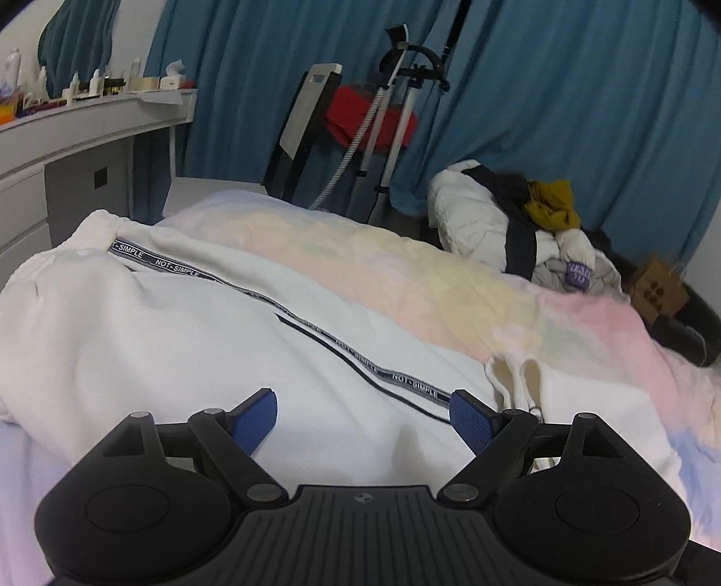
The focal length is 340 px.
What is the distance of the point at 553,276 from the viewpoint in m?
0.997

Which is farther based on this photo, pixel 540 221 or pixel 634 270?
pixel 634 270

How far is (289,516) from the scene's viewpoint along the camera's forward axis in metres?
0.052

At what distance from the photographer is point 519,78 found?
3.670 feet

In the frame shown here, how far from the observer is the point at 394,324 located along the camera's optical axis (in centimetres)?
31.9

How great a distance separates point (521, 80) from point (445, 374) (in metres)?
1.493

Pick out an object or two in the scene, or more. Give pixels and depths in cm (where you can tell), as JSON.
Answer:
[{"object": "white garment", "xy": [180, 343], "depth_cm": 16.4}, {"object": "paper bag", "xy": [658, 289]}, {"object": "pastel bedspread", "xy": [451, 280], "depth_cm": 47.5}, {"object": "white desk", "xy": [90, 131]}]

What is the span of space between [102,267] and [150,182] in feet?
5.898

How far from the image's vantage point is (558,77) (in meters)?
1.069

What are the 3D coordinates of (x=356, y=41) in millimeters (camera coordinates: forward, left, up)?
(1141, 37, 1181)

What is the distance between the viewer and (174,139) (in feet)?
4.329

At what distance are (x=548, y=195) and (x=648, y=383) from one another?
2.885 feet

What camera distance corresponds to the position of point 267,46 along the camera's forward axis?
1172mm

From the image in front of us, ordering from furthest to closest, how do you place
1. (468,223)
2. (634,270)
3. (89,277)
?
(634,270)
(468,223)
(89,277)

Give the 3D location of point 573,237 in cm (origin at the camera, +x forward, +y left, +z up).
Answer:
(99.4, -73.2, 24.8)

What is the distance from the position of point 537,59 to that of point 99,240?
1.679 m

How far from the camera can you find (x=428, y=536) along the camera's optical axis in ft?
0.157

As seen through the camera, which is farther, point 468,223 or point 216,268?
point 468,223
